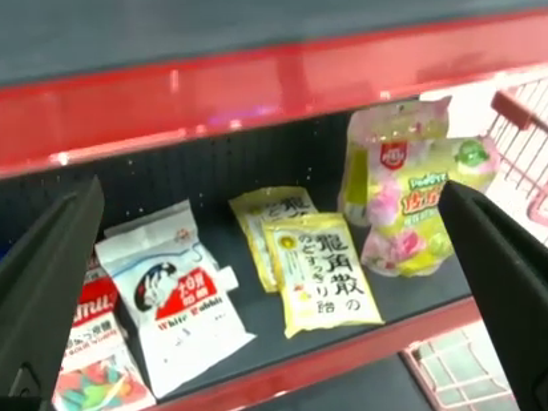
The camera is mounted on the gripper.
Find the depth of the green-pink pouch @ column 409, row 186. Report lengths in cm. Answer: 57.2 cm
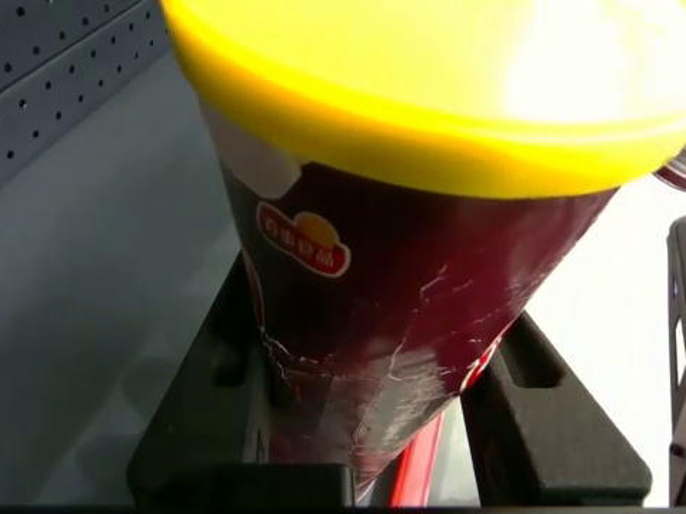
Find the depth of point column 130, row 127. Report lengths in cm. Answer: 36.8 cm
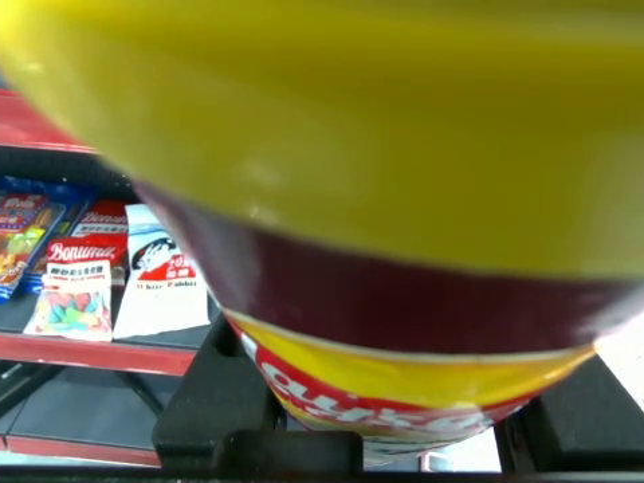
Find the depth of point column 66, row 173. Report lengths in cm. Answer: 81.2 cm
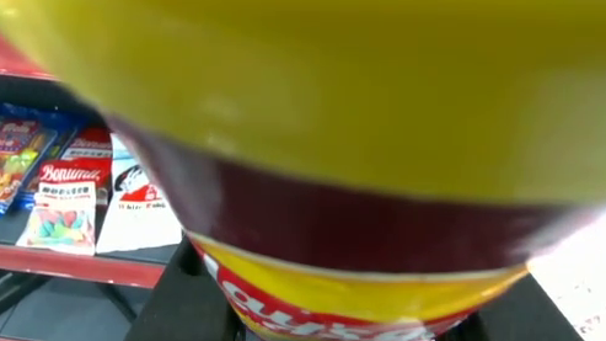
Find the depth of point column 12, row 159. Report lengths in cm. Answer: 71.7 cm
